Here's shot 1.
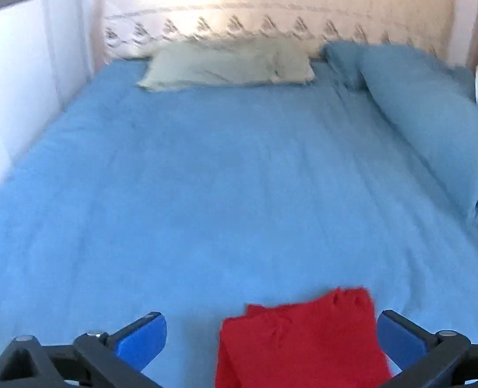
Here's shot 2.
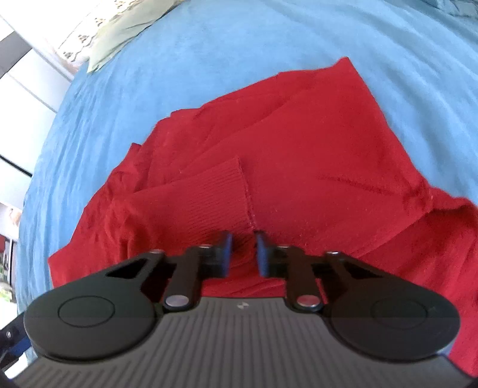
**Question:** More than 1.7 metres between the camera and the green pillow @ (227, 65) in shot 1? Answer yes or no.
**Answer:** No

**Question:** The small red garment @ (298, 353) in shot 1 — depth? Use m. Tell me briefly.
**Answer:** 0.391 metres, roughly.

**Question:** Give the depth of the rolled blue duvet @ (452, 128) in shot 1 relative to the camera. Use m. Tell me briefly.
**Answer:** That's 0.678 metres.

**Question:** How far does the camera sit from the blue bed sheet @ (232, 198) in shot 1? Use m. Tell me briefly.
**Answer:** 0.662 metres.

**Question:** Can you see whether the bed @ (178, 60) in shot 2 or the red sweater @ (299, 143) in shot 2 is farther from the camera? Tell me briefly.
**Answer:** The bed, it's more distant.

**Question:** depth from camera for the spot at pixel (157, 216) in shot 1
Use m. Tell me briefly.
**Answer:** Roughly 0.618 metres from the viewpoint.

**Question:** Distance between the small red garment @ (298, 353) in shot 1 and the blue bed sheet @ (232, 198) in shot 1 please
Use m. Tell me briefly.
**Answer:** It's about 0.349 metres.

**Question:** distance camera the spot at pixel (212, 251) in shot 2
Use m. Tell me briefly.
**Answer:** I'd estimate 0.099 metres.

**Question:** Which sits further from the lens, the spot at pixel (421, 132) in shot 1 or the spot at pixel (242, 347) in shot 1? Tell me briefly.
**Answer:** Farther: the spot at pixel (421, 132) in shot 1

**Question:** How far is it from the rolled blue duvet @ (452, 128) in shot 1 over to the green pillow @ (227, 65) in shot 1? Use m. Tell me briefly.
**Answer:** Straight line: 0.820 metres.

